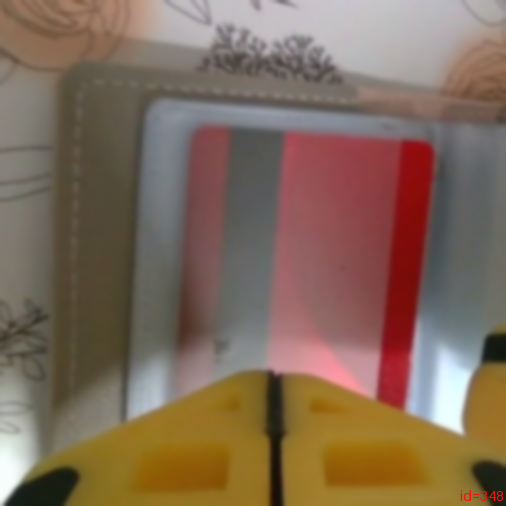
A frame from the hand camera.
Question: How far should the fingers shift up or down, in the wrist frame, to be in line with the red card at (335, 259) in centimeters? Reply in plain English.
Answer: In the eye-in-hand camera, the up/down gap between the gripper's aim and the red card at (335, 259) is 0.7 cm up.

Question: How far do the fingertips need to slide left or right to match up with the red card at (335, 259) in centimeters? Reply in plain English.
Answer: The horizontal offset in the image from the tool tip to the red card at (335, 259) is 1.2 cm to the right.

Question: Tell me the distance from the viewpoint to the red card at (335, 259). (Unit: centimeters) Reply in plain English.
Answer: Measured from the camera, the red card at (335, 259) is 11.7 cm away.

